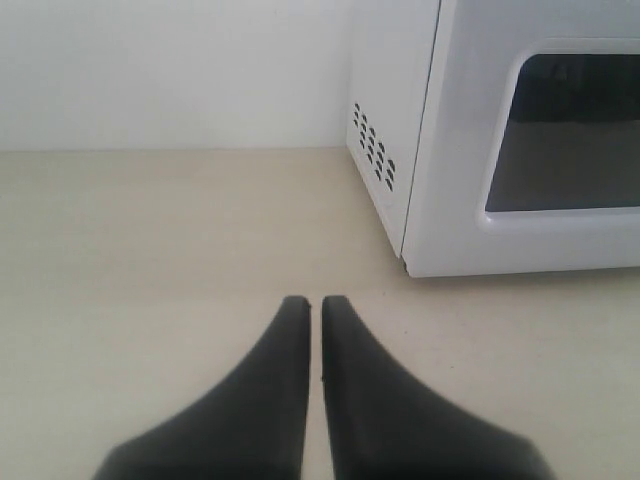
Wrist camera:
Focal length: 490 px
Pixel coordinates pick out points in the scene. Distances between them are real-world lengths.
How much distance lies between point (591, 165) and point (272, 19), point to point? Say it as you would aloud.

thirty-seven centimetres

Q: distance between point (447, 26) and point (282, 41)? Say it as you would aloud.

thirty centimetres

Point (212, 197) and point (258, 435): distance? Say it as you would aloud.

fifty-one centimetres

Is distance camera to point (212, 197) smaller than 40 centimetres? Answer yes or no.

no

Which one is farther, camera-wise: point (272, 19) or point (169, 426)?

point (272, 19)

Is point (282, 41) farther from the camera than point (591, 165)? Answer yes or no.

yes

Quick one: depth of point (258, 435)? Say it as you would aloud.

six centimetres

